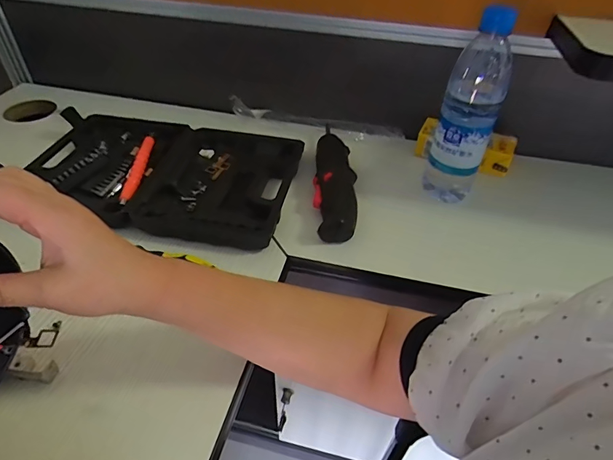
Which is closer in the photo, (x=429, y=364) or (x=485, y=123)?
(x=429, y=364)

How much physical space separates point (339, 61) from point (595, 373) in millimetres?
522

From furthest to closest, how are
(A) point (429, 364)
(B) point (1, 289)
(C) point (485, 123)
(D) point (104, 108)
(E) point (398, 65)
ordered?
(D) point (104, 108) → (E) point (398, 65) → (C) point (485, 123) → (A) point (429, 364) → (B) point (1, 289)

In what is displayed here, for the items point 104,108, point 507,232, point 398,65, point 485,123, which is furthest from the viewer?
point 104,108

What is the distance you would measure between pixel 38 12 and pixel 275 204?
547 millimetres

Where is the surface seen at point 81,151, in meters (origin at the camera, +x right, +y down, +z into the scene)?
(-0.330, -0.116, 0.599)

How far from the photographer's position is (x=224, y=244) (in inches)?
18.32

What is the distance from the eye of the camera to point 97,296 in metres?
0.243

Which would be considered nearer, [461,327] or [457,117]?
[461,327]

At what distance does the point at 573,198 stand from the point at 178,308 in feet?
1.785

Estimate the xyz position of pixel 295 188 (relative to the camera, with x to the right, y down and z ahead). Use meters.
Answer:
(-0.015, -0.056, 0.546)

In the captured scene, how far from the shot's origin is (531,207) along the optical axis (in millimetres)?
540

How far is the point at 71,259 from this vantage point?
234 mm

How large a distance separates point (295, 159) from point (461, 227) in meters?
0.237

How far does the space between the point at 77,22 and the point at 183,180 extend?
0.366m

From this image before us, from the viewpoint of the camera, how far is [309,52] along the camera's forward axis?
1.998 ft

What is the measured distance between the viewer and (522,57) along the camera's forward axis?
1.739 feet

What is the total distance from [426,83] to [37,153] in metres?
0.583

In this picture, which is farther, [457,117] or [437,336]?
[457,117]

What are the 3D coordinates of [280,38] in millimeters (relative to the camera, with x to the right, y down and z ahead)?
(-38, -280, 597)

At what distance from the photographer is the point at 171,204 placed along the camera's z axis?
0.495 metres

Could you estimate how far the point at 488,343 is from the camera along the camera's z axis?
0.281 metres

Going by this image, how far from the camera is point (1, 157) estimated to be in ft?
1.903
